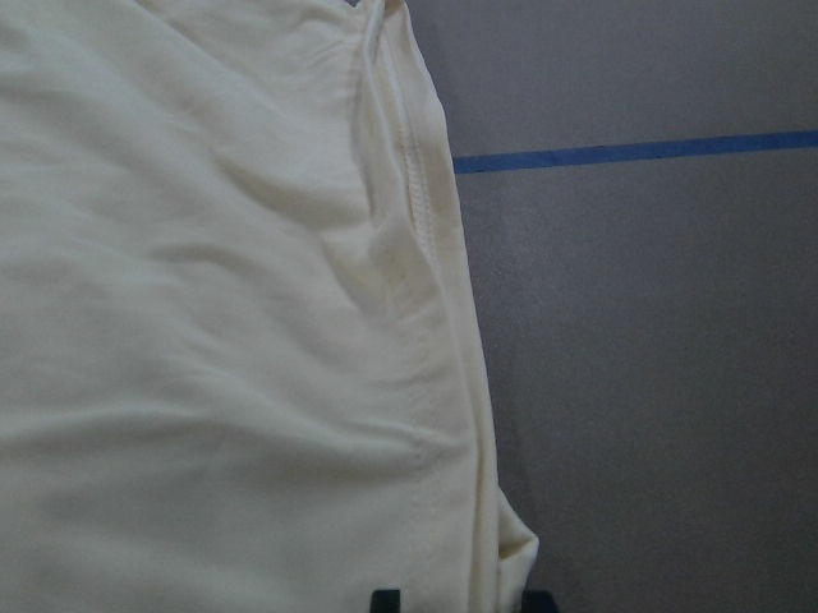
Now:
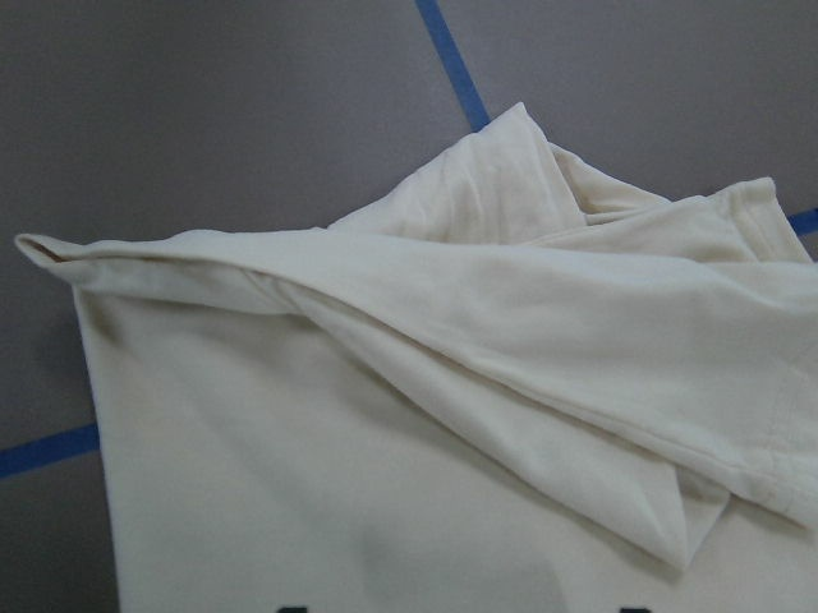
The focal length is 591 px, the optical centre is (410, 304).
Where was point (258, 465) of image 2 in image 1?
out of view
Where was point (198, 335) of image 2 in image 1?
out of view
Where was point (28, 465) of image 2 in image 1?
out of view
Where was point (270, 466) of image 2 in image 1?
out of view
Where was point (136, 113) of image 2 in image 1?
out of view
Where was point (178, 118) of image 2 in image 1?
out of view
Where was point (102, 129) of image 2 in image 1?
out of view
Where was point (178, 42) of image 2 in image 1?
out of view
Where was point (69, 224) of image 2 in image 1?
out of view
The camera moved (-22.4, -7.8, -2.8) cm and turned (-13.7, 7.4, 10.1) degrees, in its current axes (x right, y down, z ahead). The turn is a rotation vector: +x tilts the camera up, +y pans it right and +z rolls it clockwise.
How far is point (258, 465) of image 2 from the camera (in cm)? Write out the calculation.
In image 1: out of view, so can't triangulate
Depth ≈ 21.1 cm
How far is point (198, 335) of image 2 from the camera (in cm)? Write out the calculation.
In image 1: out of view, so can't triangulate
Depth ≈ 22.4 cm
